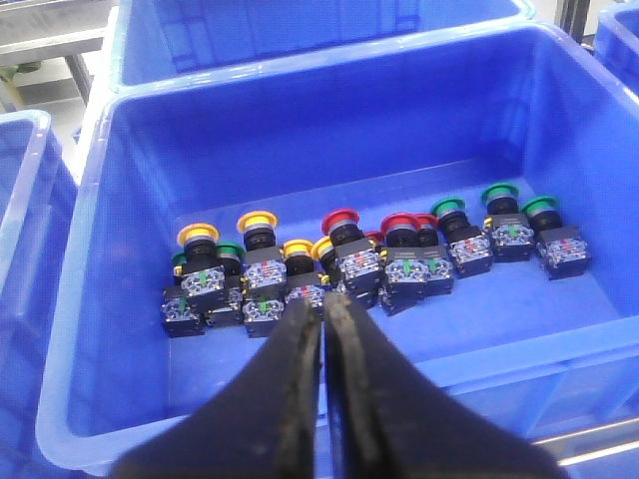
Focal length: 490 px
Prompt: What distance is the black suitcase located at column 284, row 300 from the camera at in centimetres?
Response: Black suitcase not found.

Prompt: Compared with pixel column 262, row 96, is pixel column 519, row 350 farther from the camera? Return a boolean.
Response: False

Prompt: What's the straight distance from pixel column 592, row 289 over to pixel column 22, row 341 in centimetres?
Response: Roughly 46.1 cm.

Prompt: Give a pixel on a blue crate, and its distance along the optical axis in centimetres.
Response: column 95, row 300, 32.0 cm

